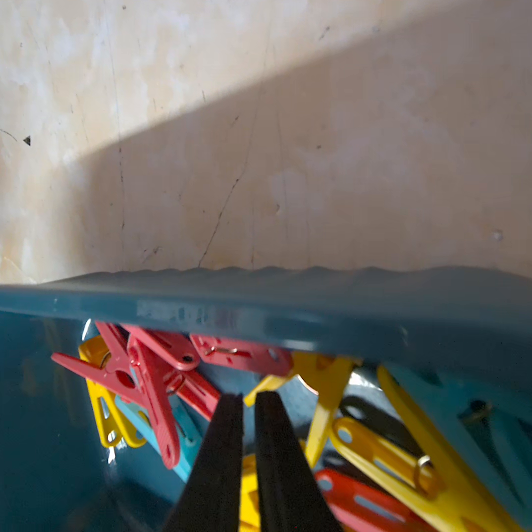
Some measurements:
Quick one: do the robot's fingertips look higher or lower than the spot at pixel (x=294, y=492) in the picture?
higher
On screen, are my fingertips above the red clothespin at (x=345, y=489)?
yes
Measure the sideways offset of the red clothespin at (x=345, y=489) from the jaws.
right by 1.3 in
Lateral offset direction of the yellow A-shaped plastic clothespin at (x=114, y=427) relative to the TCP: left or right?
left
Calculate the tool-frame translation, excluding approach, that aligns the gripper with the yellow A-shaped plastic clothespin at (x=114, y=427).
left by 2.8 in and down by 3.3 in
